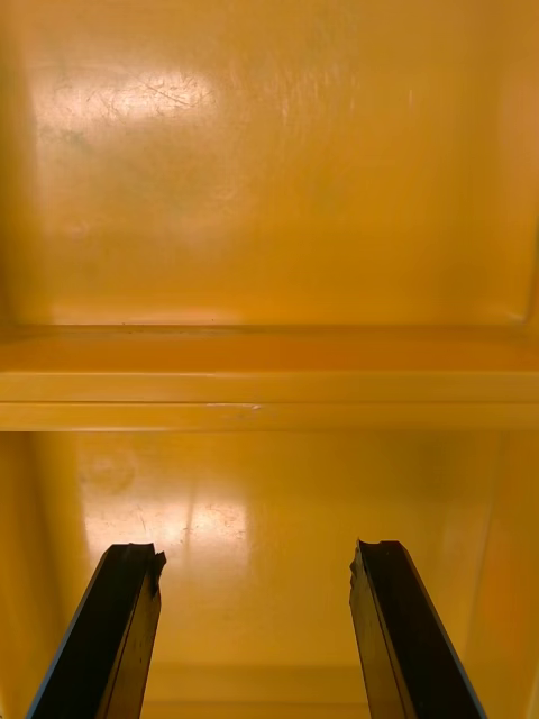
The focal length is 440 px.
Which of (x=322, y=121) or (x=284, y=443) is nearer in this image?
(x=322, y=121)

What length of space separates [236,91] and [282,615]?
0.34 metres

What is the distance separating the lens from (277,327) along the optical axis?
254 millimetres

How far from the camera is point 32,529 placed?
0.29 meters

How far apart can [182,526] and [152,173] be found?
222 mm

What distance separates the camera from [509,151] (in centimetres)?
22.7

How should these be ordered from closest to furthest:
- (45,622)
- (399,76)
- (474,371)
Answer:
1. (474,371)
2. (399,76)
3. (45,622)

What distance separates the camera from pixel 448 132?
0.23m

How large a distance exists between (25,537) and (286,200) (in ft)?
0.87

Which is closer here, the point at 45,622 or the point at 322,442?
the point at 322,442

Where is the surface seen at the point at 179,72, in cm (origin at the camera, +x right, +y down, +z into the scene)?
(-4.0, -13.9, 21.9)

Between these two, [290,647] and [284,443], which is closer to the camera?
[284,443]

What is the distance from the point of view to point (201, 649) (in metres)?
0.33

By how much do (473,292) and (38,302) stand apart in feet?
0.82

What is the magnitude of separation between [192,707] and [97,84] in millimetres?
434

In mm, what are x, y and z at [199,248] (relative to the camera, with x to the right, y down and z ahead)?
(-33, -55, 244)

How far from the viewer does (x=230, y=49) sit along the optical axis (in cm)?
21.6

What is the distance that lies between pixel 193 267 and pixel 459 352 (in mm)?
147

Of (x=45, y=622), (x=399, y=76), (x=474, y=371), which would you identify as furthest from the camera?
(x=45, y=622)

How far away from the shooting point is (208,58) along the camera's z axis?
0.22 metres

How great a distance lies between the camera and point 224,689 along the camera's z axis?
0.34 meters

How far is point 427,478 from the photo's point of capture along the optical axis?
0.925 ft

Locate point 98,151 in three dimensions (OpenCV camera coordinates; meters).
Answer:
(-0.085, -0.104, 0.231)
